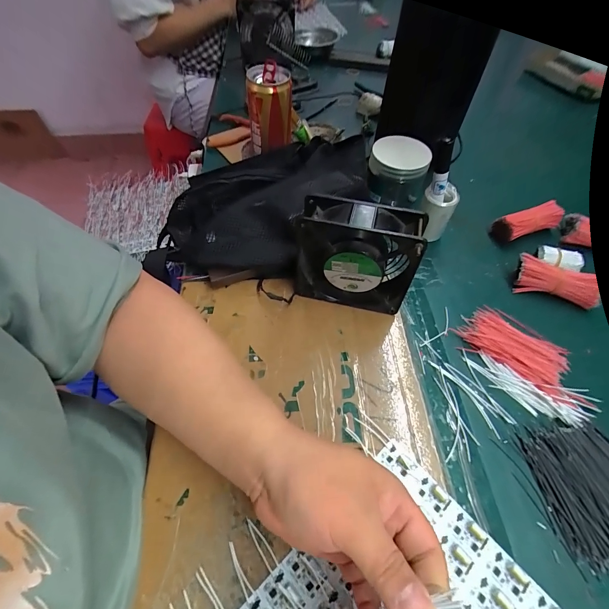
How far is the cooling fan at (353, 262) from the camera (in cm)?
34.0
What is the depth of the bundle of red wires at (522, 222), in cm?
44.1
